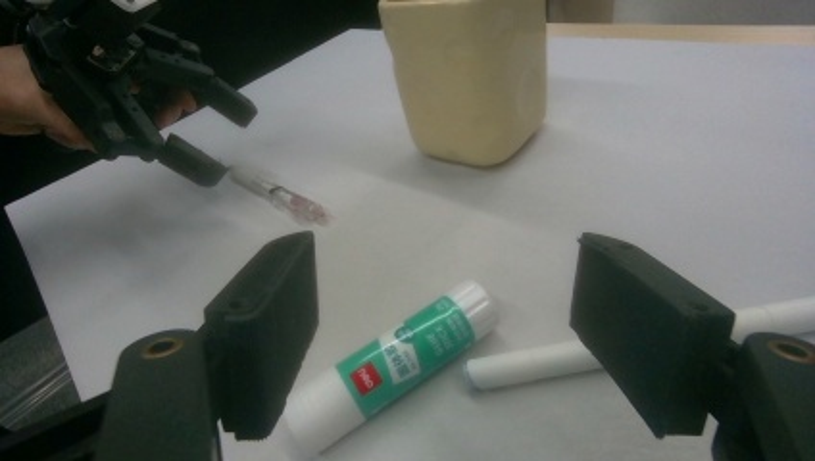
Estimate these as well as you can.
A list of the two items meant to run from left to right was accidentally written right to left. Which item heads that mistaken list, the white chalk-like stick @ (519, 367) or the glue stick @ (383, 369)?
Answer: The white chalk-like stick
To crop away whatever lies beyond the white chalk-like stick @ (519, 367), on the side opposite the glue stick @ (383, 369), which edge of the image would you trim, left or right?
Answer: Right
